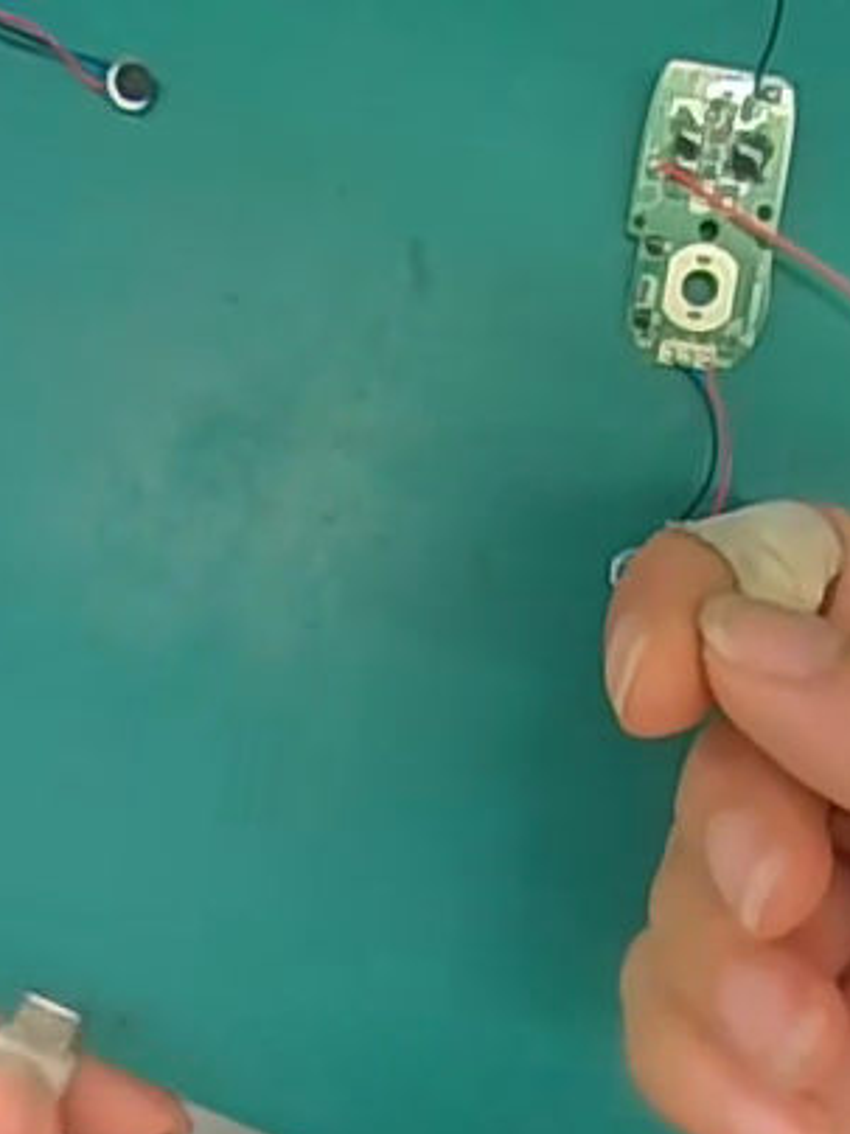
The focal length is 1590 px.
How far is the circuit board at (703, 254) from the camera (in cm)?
20.9
